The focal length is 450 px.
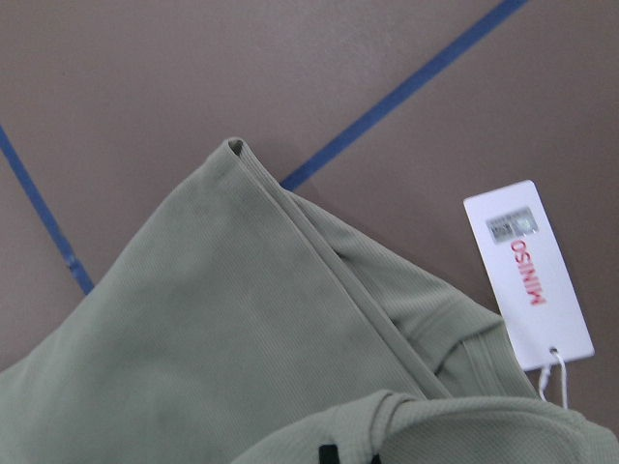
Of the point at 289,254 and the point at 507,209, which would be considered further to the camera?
the point at 289,254

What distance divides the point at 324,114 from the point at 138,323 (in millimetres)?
188

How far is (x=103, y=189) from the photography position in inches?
12.92

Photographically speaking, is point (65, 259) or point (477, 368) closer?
point (477, 368)

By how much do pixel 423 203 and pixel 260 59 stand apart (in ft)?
0.48

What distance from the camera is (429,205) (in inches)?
10.62

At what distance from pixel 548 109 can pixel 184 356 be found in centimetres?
27.2

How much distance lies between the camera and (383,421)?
0.17m

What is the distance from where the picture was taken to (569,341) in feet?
0.80

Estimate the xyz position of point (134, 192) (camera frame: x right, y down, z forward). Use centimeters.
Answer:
(-12.6, -2.7, 32.1)

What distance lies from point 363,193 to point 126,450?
23.5 centimetres

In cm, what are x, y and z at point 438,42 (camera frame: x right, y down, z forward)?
(7.9, -11.7, 27.6)

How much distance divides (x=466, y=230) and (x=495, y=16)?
0.429 feet

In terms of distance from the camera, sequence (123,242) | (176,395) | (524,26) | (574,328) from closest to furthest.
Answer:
(574,328)
(524,26)
(176,395)
(123,242)

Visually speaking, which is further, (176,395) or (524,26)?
(176,395)

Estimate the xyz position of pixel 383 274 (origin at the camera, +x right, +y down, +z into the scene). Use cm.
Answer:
(4.4, 2.6, 27.2)

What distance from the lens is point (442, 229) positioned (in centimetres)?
26.7

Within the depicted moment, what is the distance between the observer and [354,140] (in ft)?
0.93

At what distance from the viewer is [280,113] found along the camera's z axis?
29.8 centimetres

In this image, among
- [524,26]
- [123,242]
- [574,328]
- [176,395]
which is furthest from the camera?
[123,242]

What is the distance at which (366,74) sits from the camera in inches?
11.25

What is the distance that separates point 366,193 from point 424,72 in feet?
0.27

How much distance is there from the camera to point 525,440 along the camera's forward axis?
7.32 inches
